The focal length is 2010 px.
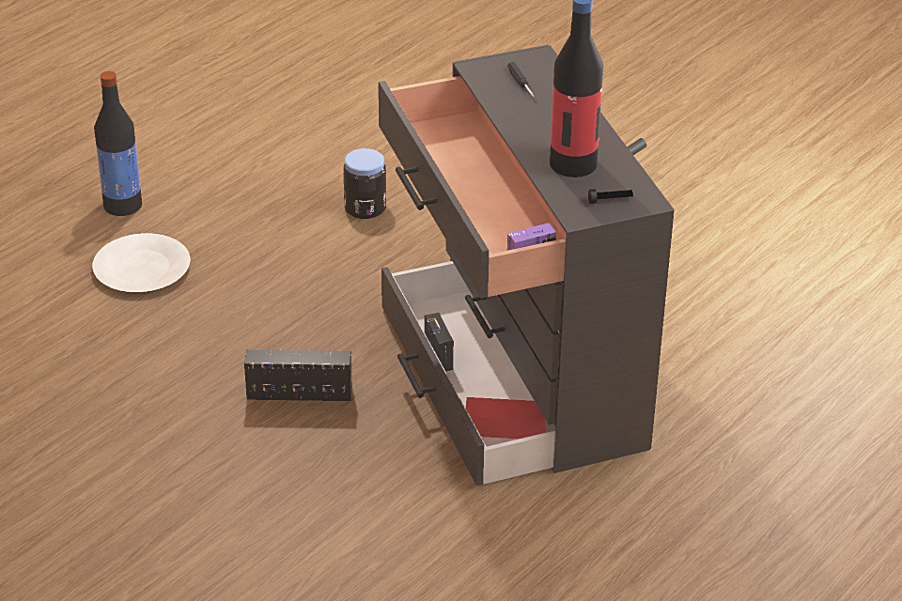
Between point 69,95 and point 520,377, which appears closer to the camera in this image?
point 520,377

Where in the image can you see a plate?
(141, 262)

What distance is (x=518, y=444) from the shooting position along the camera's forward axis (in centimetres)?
332.2

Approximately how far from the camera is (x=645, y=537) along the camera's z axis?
326.3 cm

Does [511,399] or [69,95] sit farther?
[69,95]

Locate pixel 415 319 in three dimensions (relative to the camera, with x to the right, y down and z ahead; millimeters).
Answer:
(-62, 34, 3543)

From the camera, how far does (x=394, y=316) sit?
364.4 centimetres

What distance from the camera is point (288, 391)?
3.50m

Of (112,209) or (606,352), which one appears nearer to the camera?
(606,352)

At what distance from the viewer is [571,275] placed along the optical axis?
312.2 cm

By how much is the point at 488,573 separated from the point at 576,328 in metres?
0.41

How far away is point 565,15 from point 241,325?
4.251 feet

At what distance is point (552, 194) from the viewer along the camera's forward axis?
3.14 m

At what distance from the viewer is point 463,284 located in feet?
12.27

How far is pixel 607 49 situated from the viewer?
14.606ft

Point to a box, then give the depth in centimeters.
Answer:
(440, 340), 353.0 centimeters

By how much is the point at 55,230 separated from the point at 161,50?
26.94 inches

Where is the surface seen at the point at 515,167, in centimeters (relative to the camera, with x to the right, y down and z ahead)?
(10.8, -22.4, 337.2)

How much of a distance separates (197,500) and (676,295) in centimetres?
101.0
